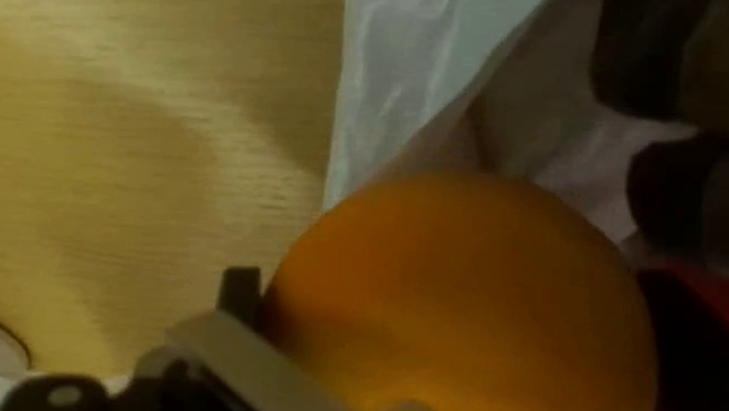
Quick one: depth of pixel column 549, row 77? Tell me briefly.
0.208 metres, roughly.
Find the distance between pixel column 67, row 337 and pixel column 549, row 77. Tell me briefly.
approx 0.234 metres
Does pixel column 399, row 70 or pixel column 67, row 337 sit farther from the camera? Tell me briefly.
Pixel column 67, row 337 is deeper.
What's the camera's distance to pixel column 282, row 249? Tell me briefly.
Looks like 0.272 metres.
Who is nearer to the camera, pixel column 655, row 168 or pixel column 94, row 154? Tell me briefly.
Pixel column 655, row 168 is the nearer one.
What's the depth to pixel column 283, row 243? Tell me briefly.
Depth: 0.271 metres.
